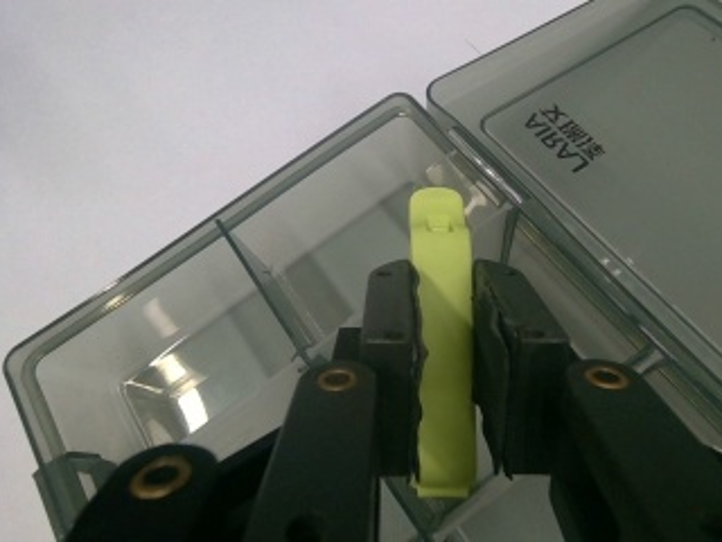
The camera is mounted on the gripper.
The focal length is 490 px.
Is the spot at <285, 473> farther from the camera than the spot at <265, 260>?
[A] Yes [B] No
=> B
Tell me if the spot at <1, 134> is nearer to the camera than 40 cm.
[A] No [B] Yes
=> B
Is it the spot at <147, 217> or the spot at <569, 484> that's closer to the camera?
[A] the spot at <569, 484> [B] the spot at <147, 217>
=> A
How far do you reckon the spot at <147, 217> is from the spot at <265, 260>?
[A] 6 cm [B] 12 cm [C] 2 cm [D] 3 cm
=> A
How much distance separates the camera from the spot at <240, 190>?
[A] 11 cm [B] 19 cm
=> B
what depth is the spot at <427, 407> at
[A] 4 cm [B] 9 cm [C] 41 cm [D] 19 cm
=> B
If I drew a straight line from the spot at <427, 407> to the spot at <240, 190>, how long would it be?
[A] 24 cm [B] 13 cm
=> B
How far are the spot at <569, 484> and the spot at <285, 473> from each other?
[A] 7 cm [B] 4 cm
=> B
